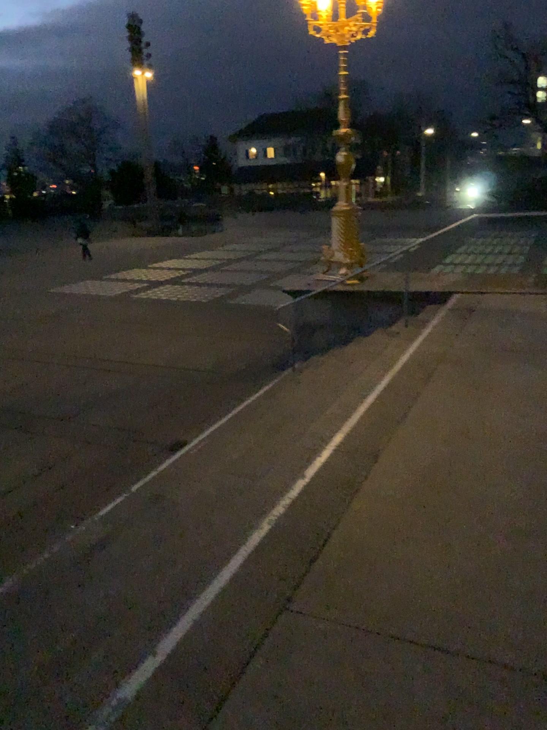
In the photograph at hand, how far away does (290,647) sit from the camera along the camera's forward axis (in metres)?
2.04

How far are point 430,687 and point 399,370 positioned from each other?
10.1 ft

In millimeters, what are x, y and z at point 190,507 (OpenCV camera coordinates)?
(-481, 889, 3586)

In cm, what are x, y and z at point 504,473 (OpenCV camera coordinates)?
(117, 59, 306)

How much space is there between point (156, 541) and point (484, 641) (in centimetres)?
183

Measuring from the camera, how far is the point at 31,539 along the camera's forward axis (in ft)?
15.4

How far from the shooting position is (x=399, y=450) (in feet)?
11.2

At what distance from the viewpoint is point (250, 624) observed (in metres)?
2.15

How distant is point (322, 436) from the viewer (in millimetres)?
3840

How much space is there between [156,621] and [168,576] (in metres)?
0.42

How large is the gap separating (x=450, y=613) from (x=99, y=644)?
131cm

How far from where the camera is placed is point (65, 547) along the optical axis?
4.06m

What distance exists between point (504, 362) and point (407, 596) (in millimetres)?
2859

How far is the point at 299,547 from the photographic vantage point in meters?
2.58

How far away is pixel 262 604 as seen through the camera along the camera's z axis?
2.25 meters

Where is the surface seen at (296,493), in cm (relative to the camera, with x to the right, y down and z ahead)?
(12, 68, 301)

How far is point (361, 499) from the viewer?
2.93 metres
